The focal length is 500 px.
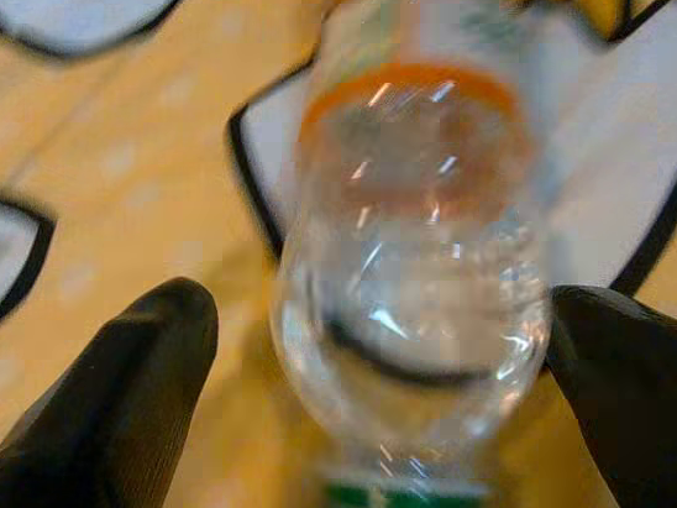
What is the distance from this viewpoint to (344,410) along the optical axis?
9.3 cm

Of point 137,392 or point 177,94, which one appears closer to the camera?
point 137,392

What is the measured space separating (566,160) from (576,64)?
3.2 cm

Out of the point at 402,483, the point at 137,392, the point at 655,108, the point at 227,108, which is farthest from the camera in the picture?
the point at 227,108

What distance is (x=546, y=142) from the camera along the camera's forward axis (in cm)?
13.0

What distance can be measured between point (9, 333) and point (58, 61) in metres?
0.103

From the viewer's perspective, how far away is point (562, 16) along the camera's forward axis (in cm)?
14.7

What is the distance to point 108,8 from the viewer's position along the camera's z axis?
0.615 feet

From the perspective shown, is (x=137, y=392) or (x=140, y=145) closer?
(x=137, y=392)

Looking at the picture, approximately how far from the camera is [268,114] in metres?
0.150

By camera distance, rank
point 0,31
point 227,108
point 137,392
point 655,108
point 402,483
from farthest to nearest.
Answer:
point 0,31
point 227,108
point 655,108
point 402,483
point 137,392

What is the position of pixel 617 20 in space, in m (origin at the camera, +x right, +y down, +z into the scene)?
(0.079, -0.067, 0.142)

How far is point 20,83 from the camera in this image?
0.179 meters

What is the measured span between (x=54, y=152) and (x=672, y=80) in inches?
7.13

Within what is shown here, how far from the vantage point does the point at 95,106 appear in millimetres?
166

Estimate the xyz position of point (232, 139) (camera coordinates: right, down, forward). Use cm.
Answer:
(-3.1, -3.4, 14.9)

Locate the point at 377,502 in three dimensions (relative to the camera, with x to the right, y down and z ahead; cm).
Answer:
(0.7, 4.5, 9.0)

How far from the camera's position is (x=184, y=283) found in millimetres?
98

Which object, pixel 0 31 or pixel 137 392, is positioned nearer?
pixel 137 392

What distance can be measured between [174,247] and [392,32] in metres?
0.078

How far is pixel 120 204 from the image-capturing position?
0.146m

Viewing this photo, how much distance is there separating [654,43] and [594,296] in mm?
91
